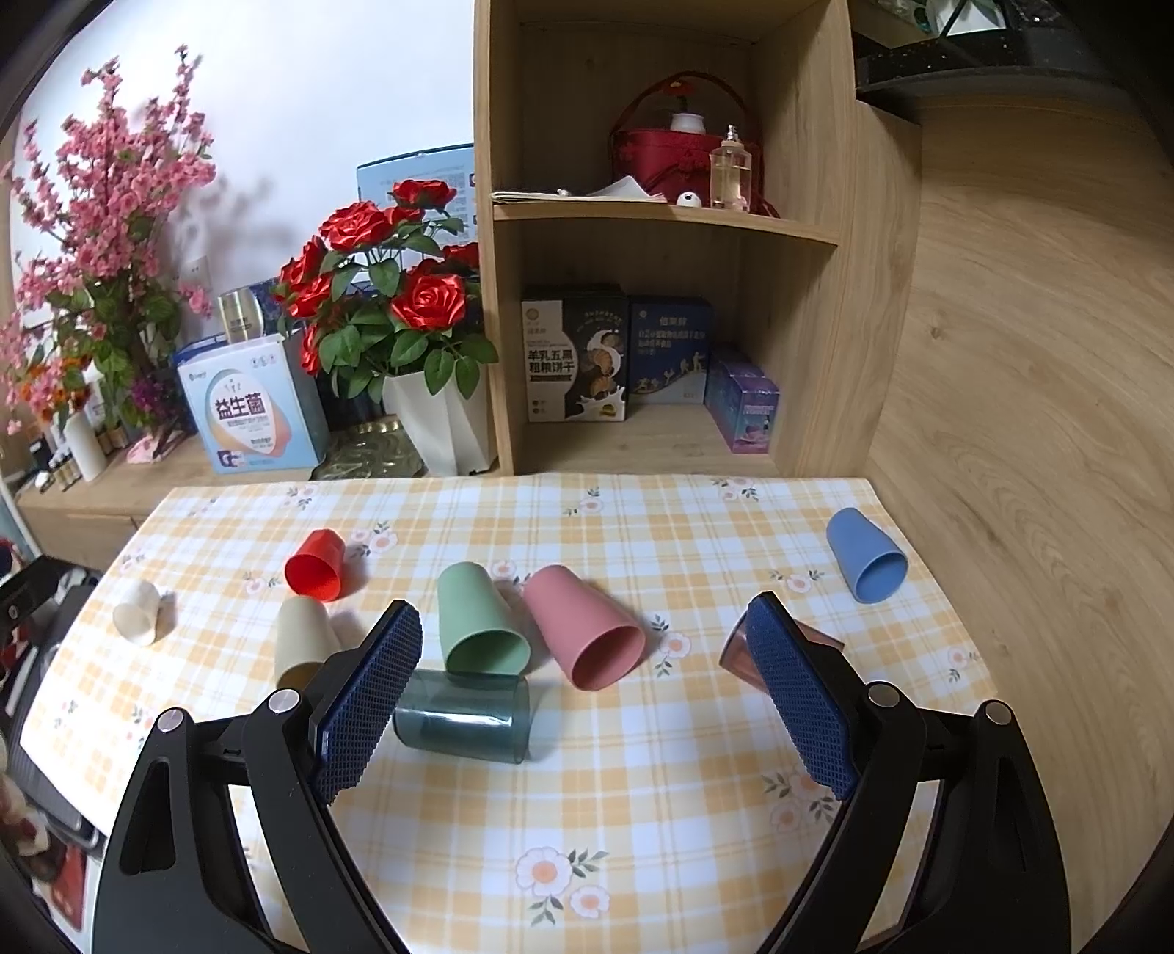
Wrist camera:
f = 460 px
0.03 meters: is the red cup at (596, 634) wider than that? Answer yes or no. yes
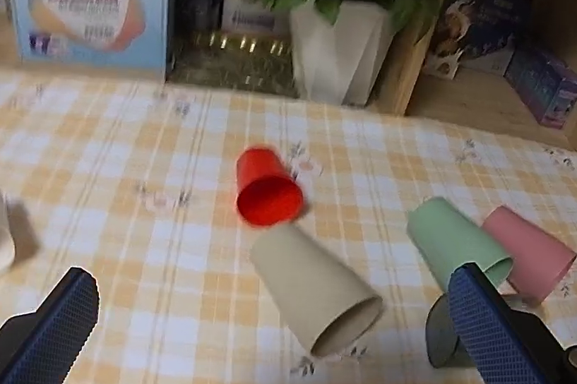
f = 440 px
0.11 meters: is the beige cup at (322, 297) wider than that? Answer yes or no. no
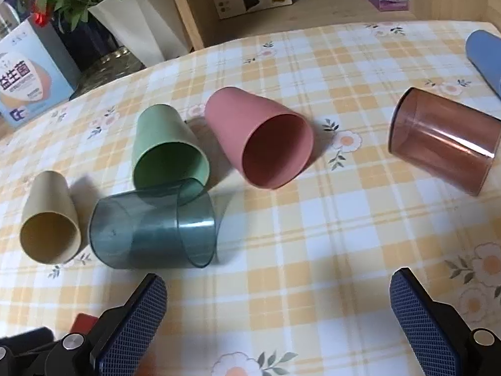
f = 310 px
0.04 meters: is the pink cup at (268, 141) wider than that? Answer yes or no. yes
